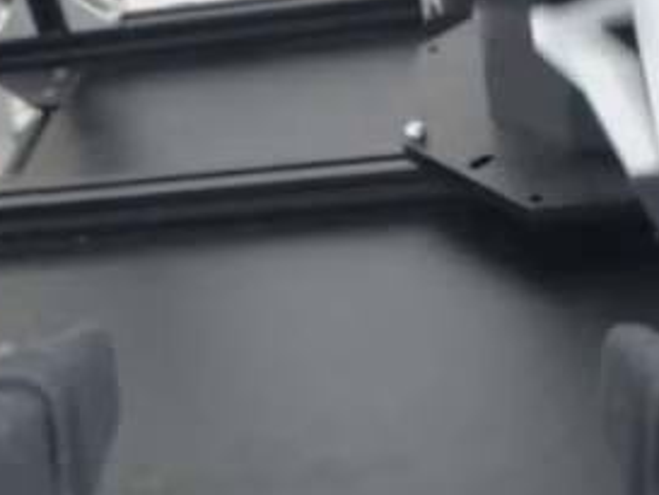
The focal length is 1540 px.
Input: The spot at (242, 479): less than 0.4 m from camera?
Output: No.
Input: is the camera less than 1 m away from the spot at (32, 172)
Output: Yes.
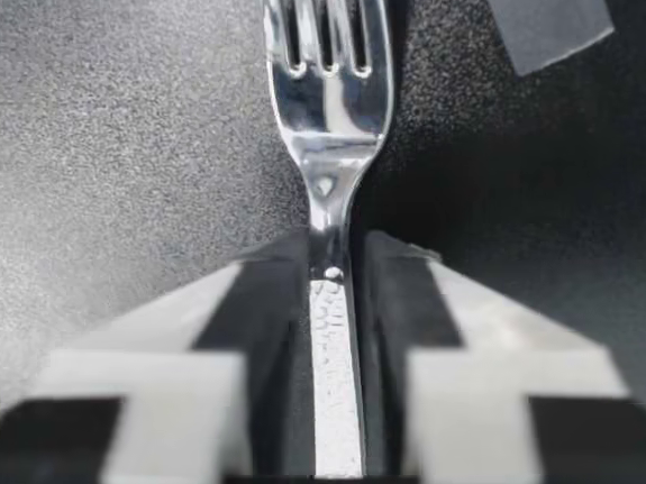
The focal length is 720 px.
Input: The spot at (124, 152): less than 0.29 m from camera?
Output: Yes.
Input: is the camera less than 0.3 m away from the tines near (325, 39)
Output: Yes.
